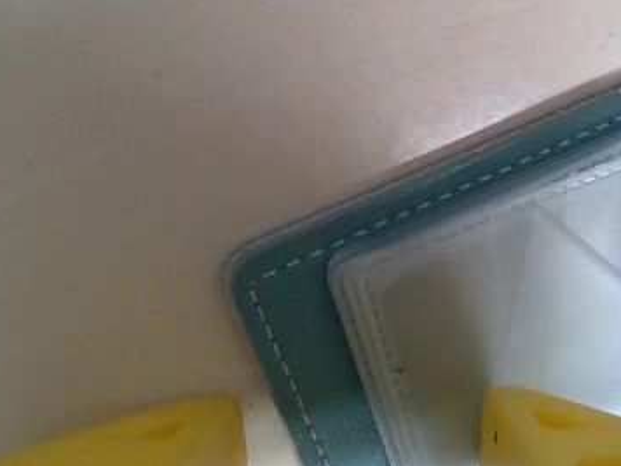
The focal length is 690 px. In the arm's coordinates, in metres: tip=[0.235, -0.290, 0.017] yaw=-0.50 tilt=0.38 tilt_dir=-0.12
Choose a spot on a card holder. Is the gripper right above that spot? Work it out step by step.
Card holder: pixel (300, 349)
Where the gripper would land: (356, 420)
Offset right in the image ≈ -0.007 m
Offset up in the image ≈ 0.012 m
Image right, in the arm's axes = (cos(yaw), sin(yaw)) = (cos(-0.50), sin(-0.50)) = (0.878, -0.479)
Image up, in the arm's axes = (-sin(yaw), cos(yaw)) = (0.479, 0.878)
Move = offset right × image right + offset up × image up = -0.007 × (0.878, -0.479) + 0.012 × (0.479, 0.878) = (0.000, 0.014) m
Goal = tip + move = (0.235, -0.290) + (0.000, 0.014) = (0.235, -0.276) m
Length of the move = √(0.000² + 0.014²) = 0.014 m
Lined up (within 0.02 m)? 0.014 < 0.02, so yes
